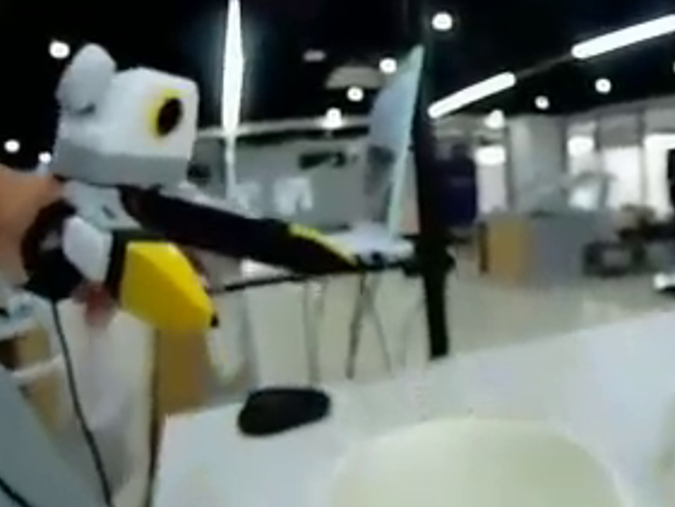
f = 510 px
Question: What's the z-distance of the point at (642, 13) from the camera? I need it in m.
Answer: 3.683

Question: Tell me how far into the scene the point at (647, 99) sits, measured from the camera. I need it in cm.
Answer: 477.9

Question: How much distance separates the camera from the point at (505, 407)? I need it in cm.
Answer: 46.3

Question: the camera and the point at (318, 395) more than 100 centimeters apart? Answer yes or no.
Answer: no

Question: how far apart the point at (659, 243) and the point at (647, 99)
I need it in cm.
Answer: 167.7

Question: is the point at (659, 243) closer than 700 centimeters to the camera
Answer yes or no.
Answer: yes

